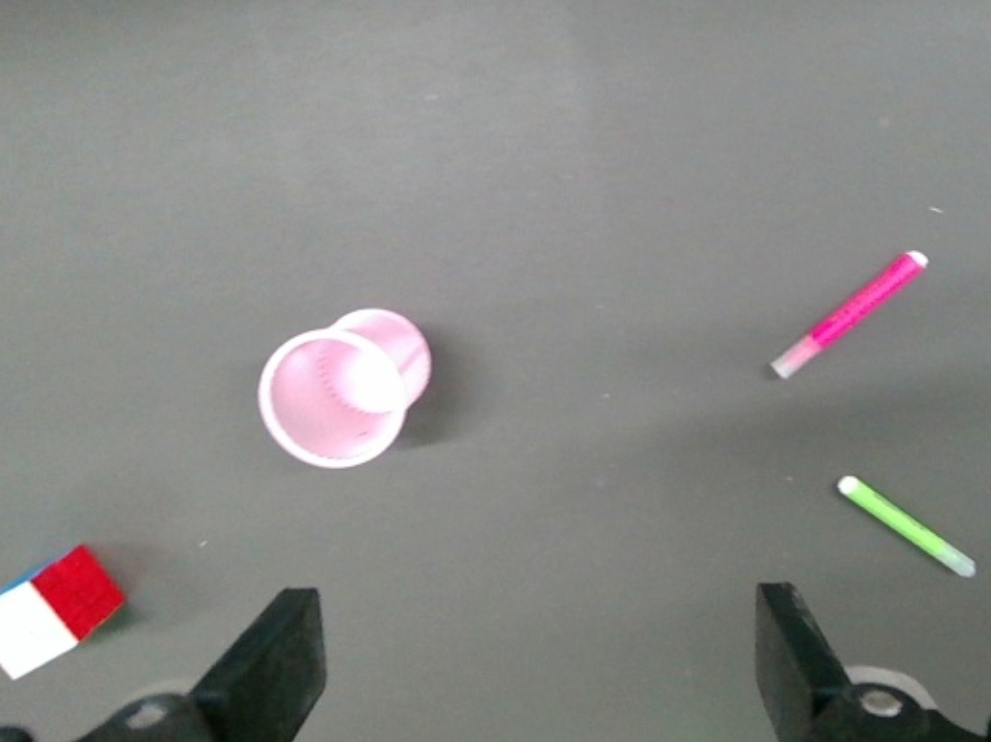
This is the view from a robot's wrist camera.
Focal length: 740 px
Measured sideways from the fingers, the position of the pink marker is 20.4 centimeters right.
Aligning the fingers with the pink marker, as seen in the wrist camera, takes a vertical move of 6.1 centimeters up.
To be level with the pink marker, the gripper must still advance 39.1 centimeters.
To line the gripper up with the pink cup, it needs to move 17.9 centimeters left.
